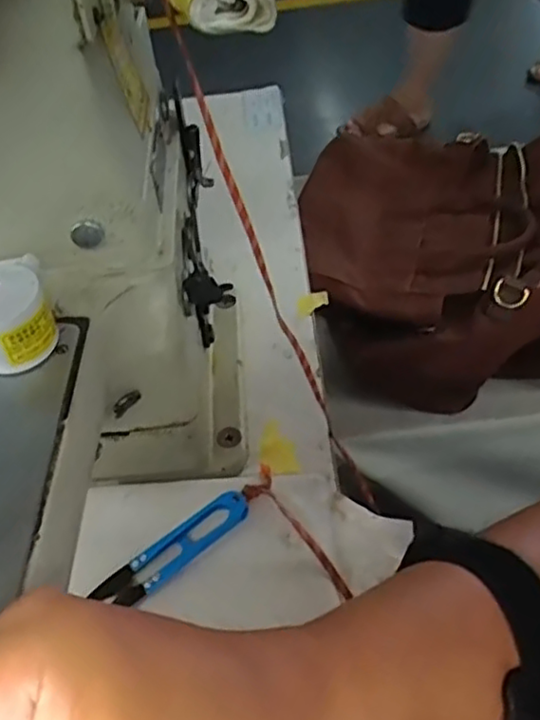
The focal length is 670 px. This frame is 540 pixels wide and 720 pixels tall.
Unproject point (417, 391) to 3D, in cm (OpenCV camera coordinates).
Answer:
(14.3, 3.0, 66.0)

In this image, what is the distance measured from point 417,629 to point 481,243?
552mm

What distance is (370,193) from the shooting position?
0.79 metres

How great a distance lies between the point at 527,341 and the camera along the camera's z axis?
2.002 ft

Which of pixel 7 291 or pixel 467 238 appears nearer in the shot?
pixel 7 291

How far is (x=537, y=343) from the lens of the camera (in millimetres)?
616

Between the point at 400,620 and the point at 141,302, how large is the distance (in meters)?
0.18

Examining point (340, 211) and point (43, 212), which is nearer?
point (43, 212)

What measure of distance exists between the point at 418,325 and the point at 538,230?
0.17 meters

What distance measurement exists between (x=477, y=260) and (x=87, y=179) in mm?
513

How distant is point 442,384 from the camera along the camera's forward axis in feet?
2.14

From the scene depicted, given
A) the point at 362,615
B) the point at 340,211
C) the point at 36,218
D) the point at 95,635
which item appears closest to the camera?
the point at 95,635

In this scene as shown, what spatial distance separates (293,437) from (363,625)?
0.22m

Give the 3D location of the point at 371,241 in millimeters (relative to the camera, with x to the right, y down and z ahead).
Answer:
(114, -134, 756)

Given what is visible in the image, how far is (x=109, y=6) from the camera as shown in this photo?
0.833 ft

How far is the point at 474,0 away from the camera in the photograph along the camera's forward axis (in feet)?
6.30

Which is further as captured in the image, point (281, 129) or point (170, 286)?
point (281, 129)

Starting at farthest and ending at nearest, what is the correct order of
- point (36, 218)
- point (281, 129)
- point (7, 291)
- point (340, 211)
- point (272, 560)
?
point (340, 211) > point (281, 129) > point (272, 560) > point (36, 218) > point (7, 291)

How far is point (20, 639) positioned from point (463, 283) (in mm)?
581

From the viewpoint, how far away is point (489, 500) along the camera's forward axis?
2.554ft

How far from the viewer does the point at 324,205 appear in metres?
0.75

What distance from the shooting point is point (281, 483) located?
0.39m

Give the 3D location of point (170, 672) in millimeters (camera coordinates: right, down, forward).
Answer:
(-25, 78, 170)
